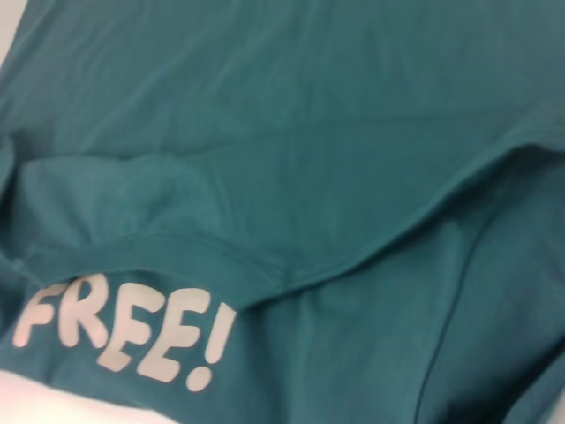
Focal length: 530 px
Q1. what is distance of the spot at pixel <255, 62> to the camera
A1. 35 centimetres

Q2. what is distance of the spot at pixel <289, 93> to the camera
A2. 33 centimetres

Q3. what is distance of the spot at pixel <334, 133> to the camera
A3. 30 centimetres

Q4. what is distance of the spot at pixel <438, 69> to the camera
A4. 28 centimetres

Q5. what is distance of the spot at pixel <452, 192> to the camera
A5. 25 centimetres

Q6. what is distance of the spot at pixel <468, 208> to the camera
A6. 25 centimetres

